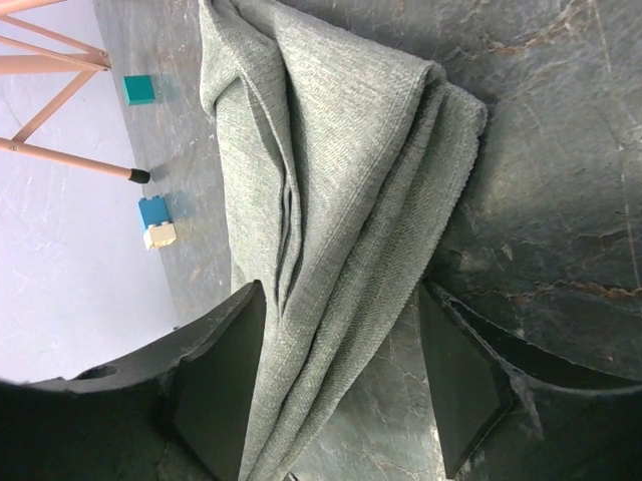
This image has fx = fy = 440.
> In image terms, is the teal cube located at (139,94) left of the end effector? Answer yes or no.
Yes.
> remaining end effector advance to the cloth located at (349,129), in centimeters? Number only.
2.9
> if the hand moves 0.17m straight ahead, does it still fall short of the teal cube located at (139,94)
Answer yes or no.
Yes.
